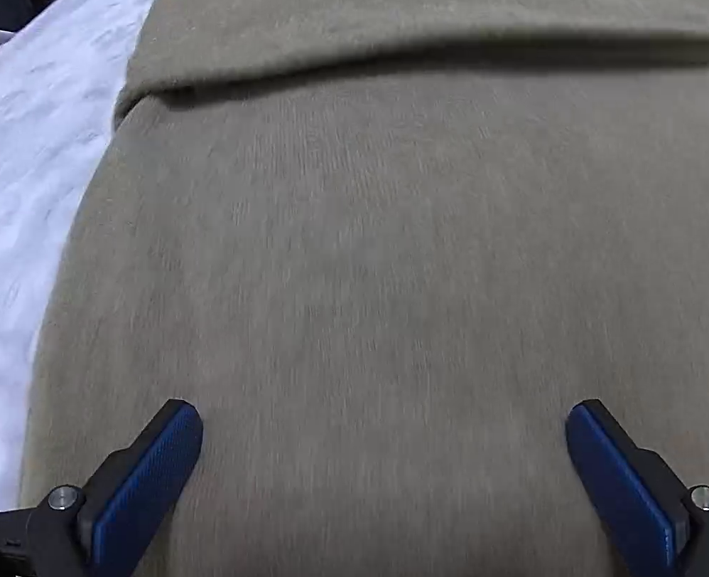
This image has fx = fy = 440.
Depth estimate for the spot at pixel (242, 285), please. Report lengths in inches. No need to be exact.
Estimated at 5 in.
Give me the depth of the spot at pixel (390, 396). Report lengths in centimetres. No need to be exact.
Roughly 11 cm from the viewpoint.
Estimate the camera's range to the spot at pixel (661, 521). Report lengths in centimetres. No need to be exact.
Estimated at 6 cm.
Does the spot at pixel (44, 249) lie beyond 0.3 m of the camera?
Nope
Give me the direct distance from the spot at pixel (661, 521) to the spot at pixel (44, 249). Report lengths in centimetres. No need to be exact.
About 22 cm.
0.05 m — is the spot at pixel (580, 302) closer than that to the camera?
Nope
